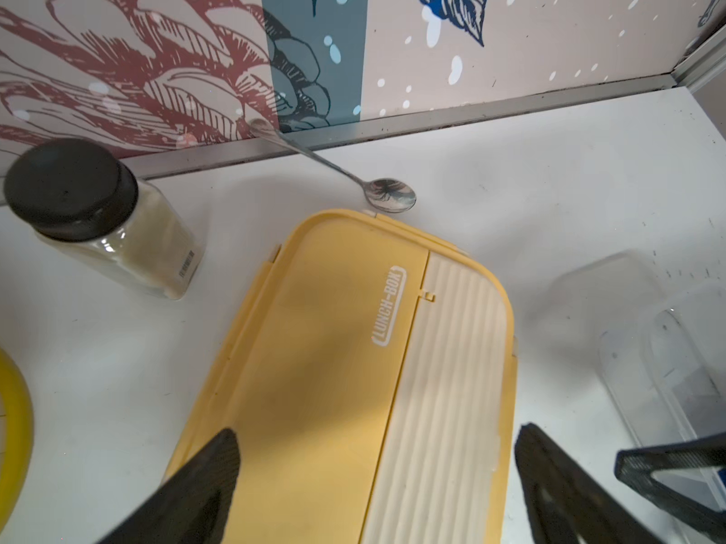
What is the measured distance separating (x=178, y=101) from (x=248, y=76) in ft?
0.200

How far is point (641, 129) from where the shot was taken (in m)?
0.391

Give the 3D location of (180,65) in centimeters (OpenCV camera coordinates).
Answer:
(-14.0, -14.9, 23.8)

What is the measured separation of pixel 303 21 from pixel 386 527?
1.039ft

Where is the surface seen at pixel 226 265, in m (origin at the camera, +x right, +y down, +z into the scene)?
(-0.105, -0.005, 0.242)

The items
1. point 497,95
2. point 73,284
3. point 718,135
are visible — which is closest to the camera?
point 73,284

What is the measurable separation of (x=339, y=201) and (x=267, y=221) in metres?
0.064

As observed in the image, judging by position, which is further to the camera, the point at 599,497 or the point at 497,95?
the point at 497,95

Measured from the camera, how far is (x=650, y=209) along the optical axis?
0.348m

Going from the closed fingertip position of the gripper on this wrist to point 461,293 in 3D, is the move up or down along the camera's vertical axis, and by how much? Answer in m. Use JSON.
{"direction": "up", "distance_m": 0.037}

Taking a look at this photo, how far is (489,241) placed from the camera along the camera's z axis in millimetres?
293

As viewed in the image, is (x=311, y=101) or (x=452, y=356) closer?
(x=452, y=356)

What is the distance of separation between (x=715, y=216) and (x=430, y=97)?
388mm

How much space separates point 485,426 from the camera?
15.2cm

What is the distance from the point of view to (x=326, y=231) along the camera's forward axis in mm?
170

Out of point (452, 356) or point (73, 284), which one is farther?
point (73, 284)

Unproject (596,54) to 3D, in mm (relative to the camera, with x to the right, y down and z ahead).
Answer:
(319, -278, 398)

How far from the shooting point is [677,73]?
47.9cm

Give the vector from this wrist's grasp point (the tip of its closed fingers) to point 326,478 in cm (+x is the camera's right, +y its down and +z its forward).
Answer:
(-2.0, 3.4, 3.8)

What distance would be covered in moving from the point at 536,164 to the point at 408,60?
177 millimetres

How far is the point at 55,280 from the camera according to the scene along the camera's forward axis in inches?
8.62

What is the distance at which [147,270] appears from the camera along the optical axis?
7.03 inches

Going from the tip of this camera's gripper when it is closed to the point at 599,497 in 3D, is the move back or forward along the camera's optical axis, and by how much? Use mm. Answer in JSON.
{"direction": "back", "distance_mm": 31}

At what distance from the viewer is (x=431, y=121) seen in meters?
0.351

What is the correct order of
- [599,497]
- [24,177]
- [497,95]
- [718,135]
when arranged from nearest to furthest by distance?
1. [599,497]
2. [24,177]
3. [497,95]
4. [718,135]

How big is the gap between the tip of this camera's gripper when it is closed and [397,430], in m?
0.054

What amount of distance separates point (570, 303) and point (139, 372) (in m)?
0.359
